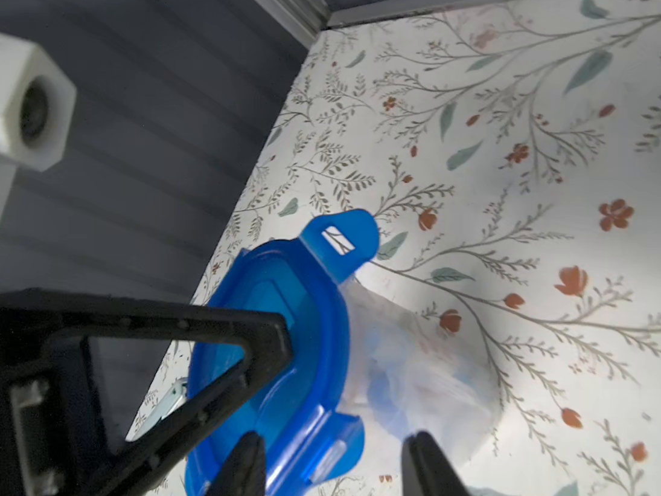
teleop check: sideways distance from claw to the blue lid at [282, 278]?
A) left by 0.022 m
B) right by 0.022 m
A)
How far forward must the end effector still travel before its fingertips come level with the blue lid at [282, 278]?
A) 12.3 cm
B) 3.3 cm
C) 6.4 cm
C)
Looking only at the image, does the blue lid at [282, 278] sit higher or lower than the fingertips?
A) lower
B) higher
B)
